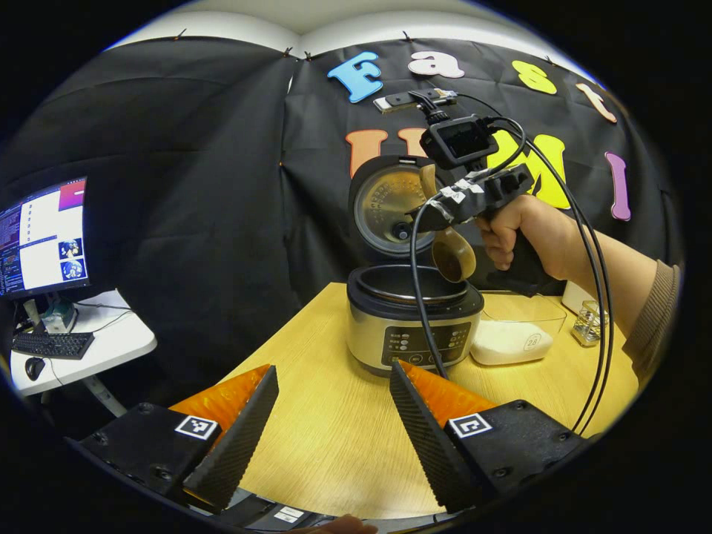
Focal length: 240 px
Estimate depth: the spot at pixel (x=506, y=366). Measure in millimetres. 313
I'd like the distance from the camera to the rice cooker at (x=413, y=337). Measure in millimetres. 272
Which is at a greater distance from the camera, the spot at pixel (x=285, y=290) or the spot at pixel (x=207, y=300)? spot at pixel (x=285, y=290)
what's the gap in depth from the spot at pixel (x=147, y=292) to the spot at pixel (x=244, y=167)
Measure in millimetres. 153
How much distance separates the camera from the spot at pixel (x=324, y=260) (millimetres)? 893
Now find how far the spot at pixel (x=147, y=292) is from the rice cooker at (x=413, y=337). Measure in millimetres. 832
